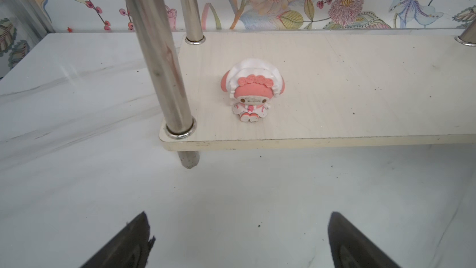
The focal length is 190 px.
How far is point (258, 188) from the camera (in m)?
0.23
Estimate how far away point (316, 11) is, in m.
0.49
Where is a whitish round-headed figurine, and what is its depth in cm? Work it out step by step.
Position in the image: (251, 90)
Opposite edges: (235, 99), (280, 73)
Apparent size = sqrt((280 - 235)^2 + (99 - 73)^2) = 52 px
Actual size: about 4.6 cm
Depth = focal length * actual size / apparent size = 190 * 4.6 / 52 = 16.8 cm
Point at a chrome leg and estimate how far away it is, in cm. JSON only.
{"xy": [160, 51], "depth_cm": 13.2}
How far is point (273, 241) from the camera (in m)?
0.19
